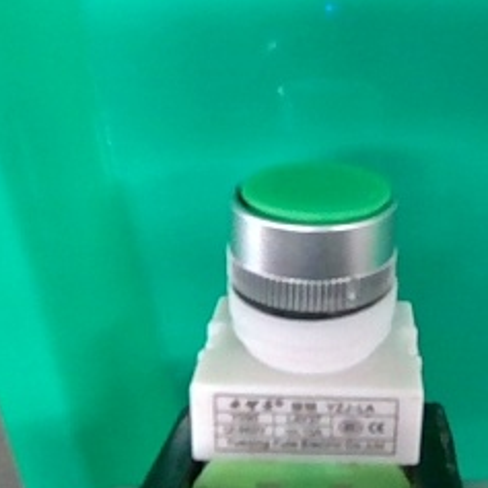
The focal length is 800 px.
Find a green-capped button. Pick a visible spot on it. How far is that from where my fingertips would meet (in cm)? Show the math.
Where the fingertips would meet: at (314, 485), depth: about 16.4 cm
Green-capped button: at (320, 194), depth: about 13.4 cm
Forward = object depth - fingertip depth = 13.4 - 16.4 = -3.0 cm
Right of the fingertips: about 0.3 cm
Down from the fingertips: about -6.0 cm
Straight-line distance = sqrt(forward^2 + right^2 + down^2) = sqrt((-3.0)^2 + 0.3^2 + (-6.0)^2) = 6.7 cm
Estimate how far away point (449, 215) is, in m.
0.173
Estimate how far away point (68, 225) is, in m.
0.162
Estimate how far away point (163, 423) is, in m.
0.187
